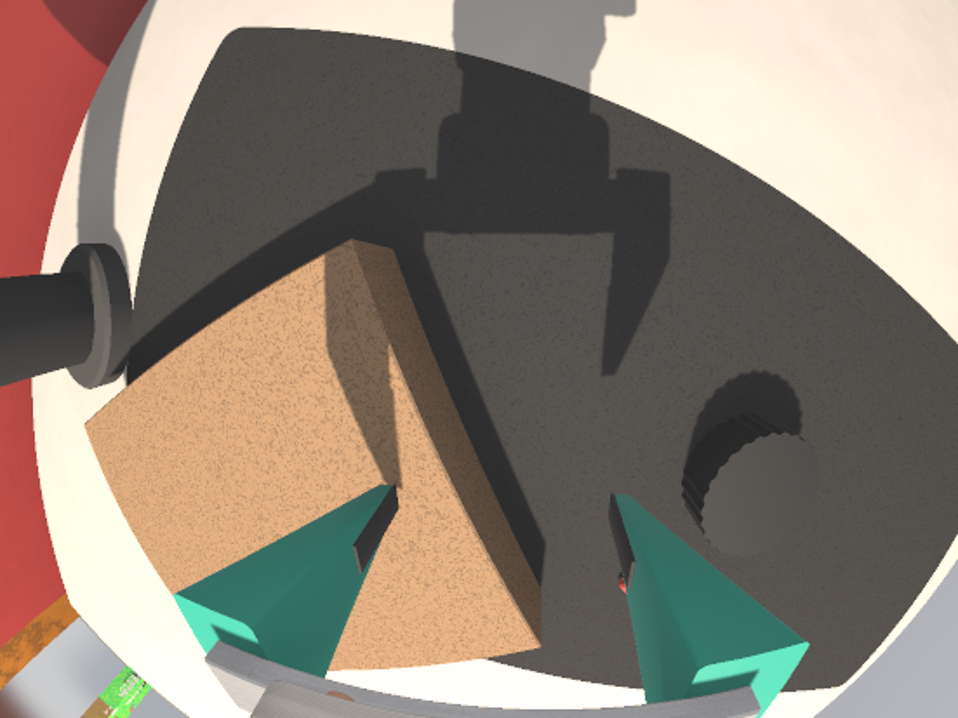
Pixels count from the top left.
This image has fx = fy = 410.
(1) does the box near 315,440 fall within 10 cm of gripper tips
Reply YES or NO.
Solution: YES.
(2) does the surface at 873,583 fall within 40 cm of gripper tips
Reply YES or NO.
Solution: YES.
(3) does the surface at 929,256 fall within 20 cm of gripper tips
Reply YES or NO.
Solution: NO.
